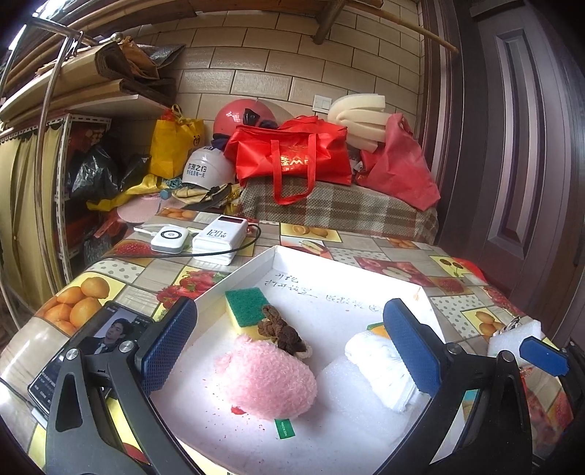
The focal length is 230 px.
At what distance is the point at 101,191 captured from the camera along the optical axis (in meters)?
0.61

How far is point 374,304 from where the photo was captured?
0.31 meters

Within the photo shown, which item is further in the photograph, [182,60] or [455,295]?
[182,60]

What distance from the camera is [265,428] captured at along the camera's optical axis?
4.72 inches

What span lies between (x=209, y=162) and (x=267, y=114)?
11.01 inches

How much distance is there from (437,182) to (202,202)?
0.92m

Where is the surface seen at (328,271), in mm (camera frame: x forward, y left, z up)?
(337, -59, -50)

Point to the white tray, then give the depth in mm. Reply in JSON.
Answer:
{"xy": [256, 269], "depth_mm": 310}

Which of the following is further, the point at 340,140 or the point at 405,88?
the point at 405,88

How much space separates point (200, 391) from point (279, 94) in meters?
1.08

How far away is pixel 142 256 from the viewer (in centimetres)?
30.7

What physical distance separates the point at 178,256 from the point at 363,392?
1.064 ft

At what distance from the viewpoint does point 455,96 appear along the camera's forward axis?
0.61 metres

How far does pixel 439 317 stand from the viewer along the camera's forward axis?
11.46 inches

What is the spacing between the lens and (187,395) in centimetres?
13.1

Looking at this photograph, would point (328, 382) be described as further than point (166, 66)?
No

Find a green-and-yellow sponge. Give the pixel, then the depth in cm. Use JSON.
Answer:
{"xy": [245, 311], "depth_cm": 21.1}

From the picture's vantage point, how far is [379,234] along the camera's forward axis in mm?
740

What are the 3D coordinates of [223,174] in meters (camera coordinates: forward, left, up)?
(0.771, 0.238, 0.233)
